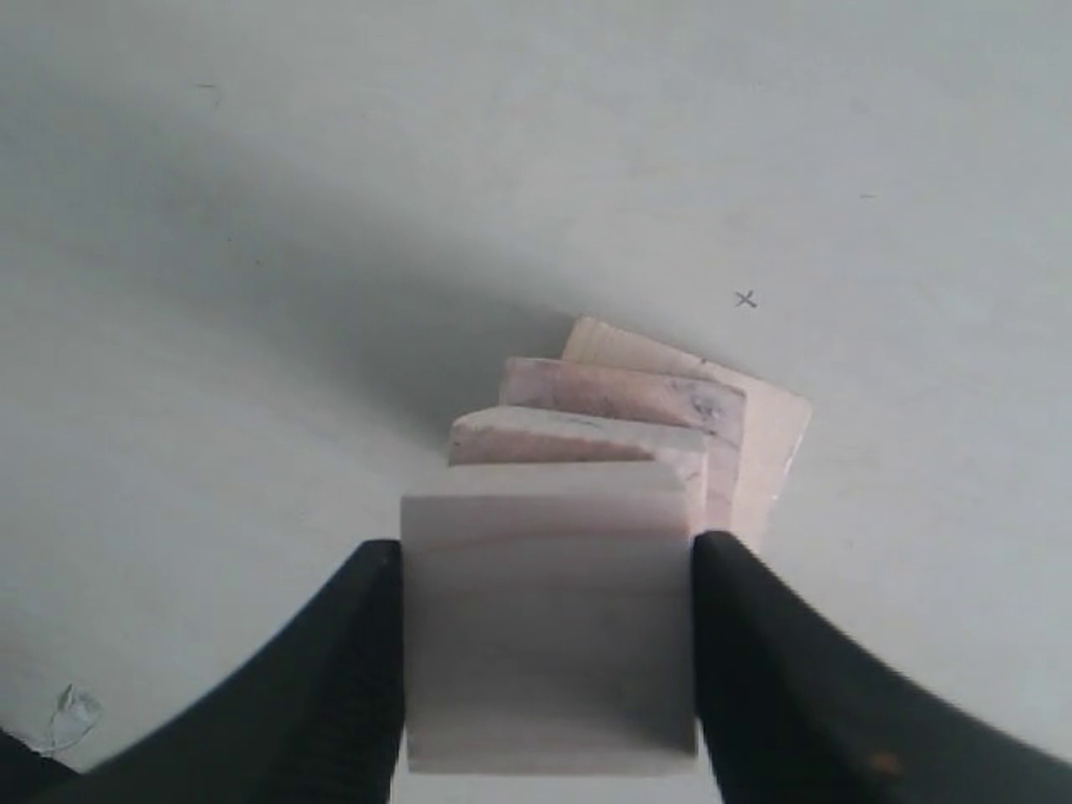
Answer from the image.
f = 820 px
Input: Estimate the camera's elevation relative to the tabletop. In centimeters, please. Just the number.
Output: 34.5
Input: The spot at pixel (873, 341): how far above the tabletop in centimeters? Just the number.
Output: 0.0
